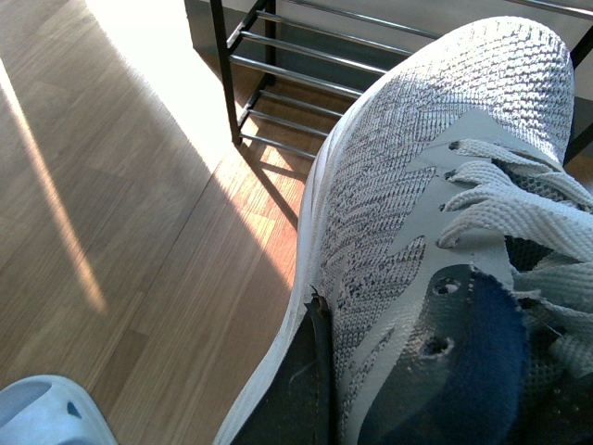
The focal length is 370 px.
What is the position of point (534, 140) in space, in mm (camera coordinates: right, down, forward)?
(75, -28, 116)

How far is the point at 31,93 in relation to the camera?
725mm

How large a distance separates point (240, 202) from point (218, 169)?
3.19 inches

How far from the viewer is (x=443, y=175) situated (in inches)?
3.66

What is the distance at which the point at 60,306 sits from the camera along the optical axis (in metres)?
0.54

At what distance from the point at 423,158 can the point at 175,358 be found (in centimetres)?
51.0

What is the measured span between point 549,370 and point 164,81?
2.714 ft

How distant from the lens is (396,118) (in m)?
0.12

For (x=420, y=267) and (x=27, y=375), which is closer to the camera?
(x=420, y=267)

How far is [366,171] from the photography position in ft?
0.36

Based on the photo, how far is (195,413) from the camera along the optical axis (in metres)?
0.49

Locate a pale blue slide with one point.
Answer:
(42, 418)

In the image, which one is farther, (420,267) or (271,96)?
(271,96)

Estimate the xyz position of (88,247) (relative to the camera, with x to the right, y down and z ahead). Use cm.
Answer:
(-33.0, 3.2, 58.5)

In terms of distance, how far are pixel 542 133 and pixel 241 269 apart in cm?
50.4

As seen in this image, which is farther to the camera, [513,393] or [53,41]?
[53,41]

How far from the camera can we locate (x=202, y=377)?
51.3cm

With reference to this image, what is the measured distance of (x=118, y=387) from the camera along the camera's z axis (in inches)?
19.61
